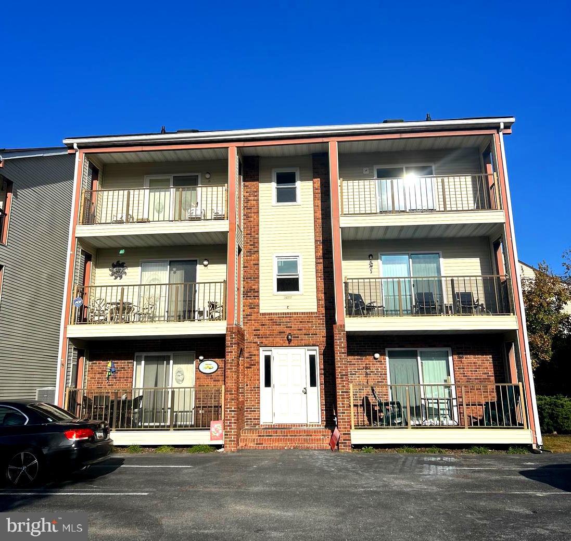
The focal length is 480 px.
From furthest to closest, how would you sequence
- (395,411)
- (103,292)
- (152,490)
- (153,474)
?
(103,292) → (395,411) → (153,474) → (152,490)

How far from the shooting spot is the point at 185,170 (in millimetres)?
15352

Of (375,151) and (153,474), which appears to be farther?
(375,151)

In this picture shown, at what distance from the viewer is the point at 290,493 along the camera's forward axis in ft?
24.1

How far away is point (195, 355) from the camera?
13.8 meters

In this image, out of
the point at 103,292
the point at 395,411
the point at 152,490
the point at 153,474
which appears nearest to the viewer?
the point at 152,490

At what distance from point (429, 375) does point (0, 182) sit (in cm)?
1400

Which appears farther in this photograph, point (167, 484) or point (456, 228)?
point (456, 228)

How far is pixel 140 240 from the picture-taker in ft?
46.5

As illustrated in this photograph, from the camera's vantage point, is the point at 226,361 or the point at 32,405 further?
the point at 226,361

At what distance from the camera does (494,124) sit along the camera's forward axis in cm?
1337

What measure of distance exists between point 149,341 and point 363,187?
792 cm

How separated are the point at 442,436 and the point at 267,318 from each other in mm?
5667

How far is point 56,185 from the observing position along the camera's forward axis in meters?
17.1

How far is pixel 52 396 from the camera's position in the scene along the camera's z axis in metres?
15.6

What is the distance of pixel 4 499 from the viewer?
6.88 meters

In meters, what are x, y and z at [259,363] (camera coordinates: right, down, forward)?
(-0.74, 2.68, 13.79)

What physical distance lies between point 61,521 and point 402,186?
11.8m

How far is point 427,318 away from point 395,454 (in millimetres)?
3520

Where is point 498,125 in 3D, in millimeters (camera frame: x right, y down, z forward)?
(5969, -4072, 13352)

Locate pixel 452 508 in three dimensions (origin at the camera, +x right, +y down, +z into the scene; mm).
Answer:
(2274, 3247, 6500)

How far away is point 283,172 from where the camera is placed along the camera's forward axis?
1527cm

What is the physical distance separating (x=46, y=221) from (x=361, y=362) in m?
11.7
